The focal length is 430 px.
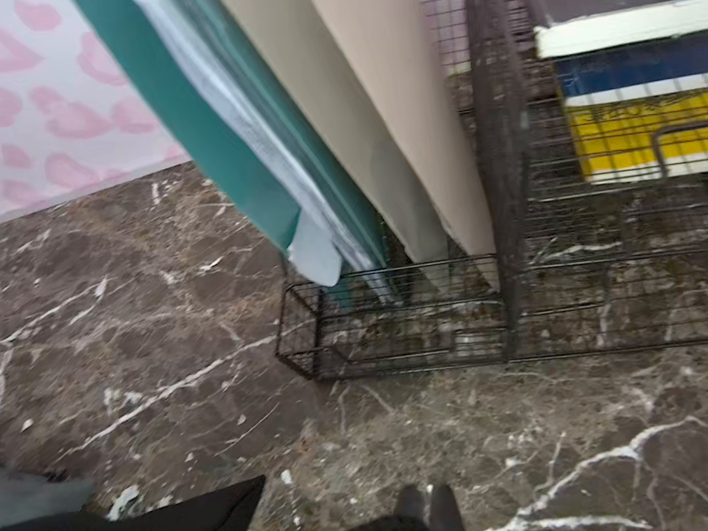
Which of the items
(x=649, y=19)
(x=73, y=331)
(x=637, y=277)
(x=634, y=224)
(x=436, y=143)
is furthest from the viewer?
(x=73, y=331)

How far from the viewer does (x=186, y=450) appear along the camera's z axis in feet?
1.38

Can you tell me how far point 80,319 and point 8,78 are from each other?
0.883 feet

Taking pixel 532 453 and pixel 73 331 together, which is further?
pixel 73 331

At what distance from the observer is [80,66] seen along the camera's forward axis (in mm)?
555

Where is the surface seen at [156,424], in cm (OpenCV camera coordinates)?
(-17.9, 13.9, 44.3)

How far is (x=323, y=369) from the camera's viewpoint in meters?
0.42

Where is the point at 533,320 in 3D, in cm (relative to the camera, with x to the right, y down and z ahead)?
(16.5, 4.7, 37.5)

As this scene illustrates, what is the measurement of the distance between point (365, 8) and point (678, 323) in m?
0.34

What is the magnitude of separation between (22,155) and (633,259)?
0.74m

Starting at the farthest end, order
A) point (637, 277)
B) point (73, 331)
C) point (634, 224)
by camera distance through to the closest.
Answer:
point (73, 331) → point (634, 224) → point (637, 277)

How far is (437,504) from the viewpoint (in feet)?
0.28

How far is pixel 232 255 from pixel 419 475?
0.997 ft

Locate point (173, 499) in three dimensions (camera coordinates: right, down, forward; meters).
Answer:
(-0.150, 0.187, 0.404)

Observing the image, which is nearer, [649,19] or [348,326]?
[649,19]

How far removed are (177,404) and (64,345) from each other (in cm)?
16.8

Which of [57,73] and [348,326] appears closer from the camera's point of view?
[348,326]

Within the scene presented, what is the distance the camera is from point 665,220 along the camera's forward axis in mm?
379

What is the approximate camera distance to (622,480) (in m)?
0.30

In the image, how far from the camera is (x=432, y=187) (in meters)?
0.27

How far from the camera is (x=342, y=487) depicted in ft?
1.19

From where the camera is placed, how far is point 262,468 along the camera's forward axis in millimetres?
391

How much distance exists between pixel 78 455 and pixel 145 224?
251mm
